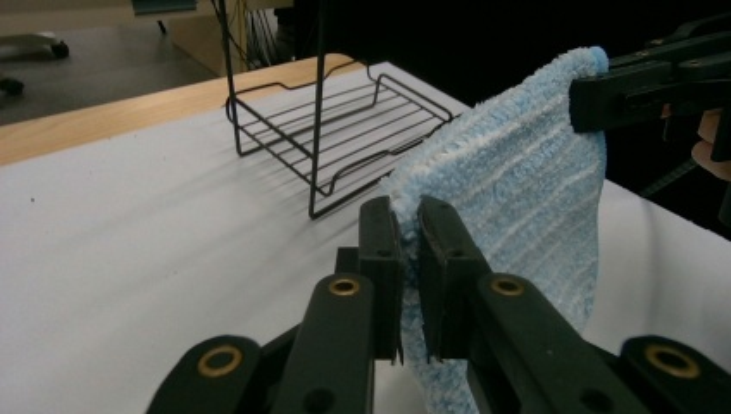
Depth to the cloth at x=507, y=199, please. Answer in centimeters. ~14.2 centimeters
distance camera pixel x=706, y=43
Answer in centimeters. ~17.6 centimeters
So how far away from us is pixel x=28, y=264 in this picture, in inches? ~9.6 inches
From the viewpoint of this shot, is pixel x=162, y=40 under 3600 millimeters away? Yes
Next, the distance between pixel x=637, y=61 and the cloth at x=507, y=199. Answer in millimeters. ~105 millimeters
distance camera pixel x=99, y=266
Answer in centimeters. ~25.1 centimeters
